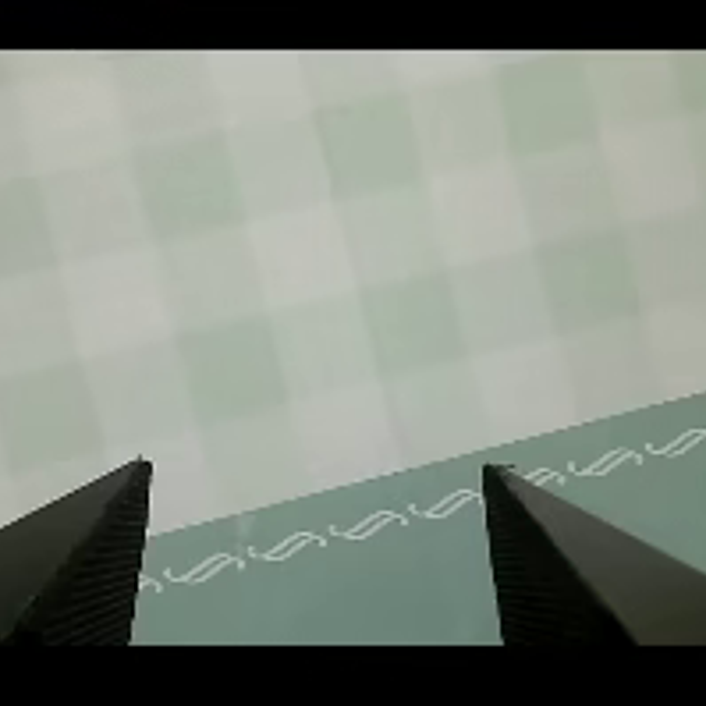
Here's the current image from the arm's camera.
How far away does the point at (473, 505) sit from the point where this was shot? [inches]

~13.9 in

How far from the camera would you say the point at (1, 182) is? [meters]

~0.342 m

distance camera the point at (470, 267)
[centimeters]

~35.7 cm

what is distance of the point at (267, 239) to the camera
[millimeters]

~350 mm

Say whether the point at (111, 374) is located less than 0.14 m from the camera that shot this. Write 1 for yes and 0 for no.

0

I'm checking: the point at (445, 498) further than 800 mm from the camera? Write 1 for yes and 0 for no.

0

